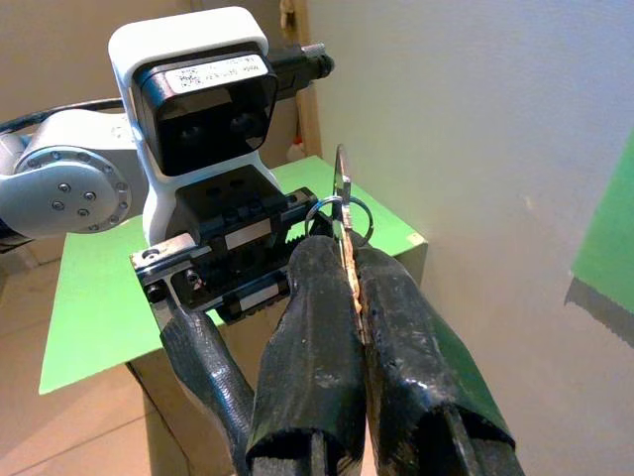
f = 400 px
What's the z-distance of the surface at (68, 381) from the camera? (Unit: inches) 22.0 inches
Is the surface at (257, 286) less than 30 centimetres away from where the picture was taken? yes
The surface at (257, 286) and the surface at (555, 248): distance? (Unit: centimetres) 40.0 centimetres
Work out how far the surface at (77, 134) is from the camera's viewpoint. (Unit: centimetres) 20.8 centimetres
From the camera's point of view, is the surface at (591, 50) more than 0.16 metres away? yes
